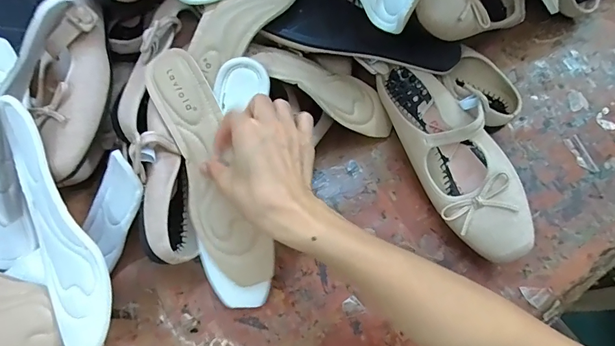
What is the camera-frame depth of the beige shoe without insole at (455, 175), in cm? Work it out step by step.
Opposite edges: (404, 67), (504, 262)
Actual span across the view ≈ 23.9 cm
Apparent span = √((504 - 404)² + (262 - 67)²) = 219 px
Focal length ≈ 390 px
Depth = focal length · actual span / apparent span = 390 · 23.9 / 219 = 42.6 cm
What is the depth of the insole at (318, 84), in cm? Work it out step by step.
Opposite edges: (254, 44), (389, 134)
Actual span across the view ≈ 18.0 cm
Apparent span = √((389 - 254)² + (134 - 44)²) = 162 px
Depth = focal length · actual span / apparent span = 390 · 18.0 / 162 = 43.3 cm
